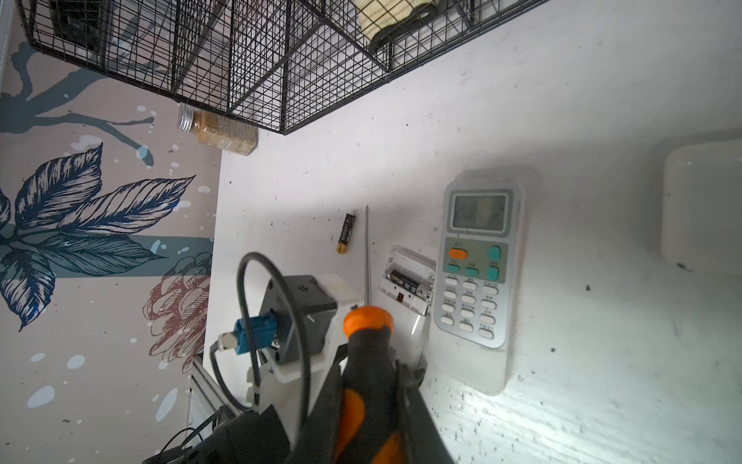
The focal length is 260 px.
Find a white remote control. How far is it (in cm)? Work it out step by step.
Pixel: (475, 273)
Edges: (439, 258), (515, 266)
Size in pixels = √((515 − 439)² + (266 − 258)²) = 76 px
Actual size ≈ 5.2 cm
Distance = focal length × actual size ÷ size in pixels = 260 × 5.2 ÷ 76 = 17.8 cm
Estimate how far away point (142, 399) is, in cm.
56.8
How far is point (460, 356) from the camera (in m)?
0.199
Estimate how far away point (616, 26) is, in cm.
15.2
